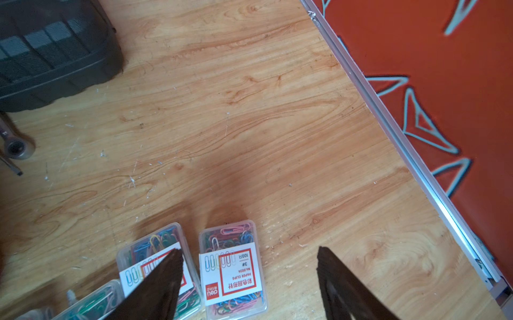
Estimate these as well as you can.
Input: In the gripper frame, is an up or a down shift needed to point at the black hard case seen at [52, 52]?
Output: Up.
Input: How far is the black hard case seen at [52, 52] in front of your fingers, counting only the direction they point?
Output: 0.117 m.
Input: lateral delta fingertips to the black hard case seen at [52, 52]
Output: Left by 0.179 m.
